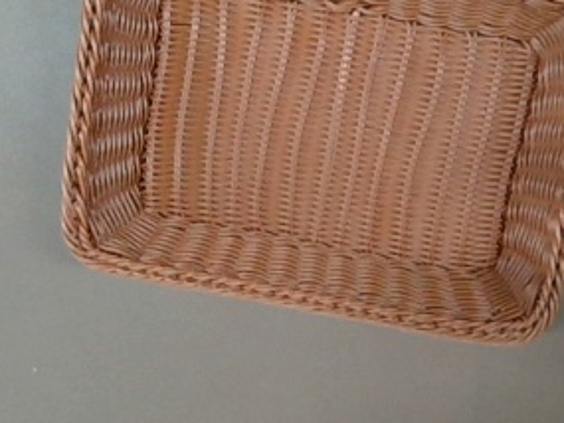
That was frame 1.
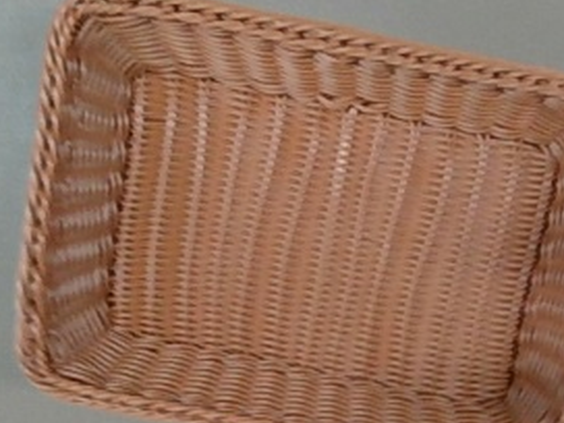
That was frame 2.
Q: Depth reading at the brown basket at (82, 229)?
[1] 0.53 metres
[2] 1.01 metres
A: 1
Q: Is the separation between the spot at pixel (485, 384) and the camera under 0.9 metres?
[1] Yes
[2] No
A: 1
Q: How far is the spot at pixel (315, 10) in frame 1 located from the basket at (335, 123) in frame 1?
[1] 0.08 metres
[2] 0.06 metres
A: 1
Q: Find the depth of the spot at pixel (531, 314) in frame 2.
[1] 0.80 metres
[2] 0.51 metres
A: 2
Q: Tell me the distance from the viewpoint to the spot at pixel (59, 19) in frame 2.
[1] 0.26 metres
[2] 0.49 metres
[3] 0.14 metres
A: 2
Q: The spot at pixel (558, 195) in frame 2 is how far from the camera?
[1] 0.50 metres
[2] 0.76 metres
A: 1
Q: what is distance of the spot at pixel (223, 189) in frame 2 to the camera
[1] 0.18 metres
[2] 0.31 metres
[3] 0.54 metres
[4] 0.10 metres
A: 3
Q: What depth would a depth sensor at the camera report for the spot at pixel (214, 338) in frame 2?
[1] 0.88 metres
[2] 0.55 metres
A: 2
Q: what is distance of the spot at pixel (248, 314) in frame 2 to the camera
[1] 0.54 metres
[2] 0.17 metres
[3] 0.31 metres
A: 1
